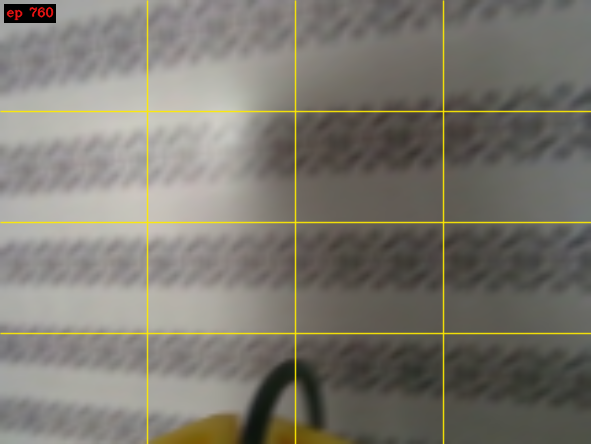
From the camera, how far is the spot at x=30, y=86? Approx. 26.6 in
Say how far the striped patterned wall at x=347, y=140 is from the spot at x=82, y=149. Approx. 13.1 in
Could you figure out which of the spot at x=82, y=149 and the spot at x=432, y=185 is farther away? The spot at x=82, y=149
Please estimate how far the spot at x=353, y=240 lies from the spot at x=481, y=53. Approx. 8.9 in
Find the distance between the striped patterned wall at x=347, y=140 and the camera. Approx. 23.6 in
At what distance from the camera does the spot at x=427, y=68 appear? Approx. 22.0 in
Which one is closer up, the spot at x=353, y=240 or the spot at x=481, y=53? The spot at x=481, y=53
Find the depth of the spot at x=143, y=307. Approx. 29.0 in
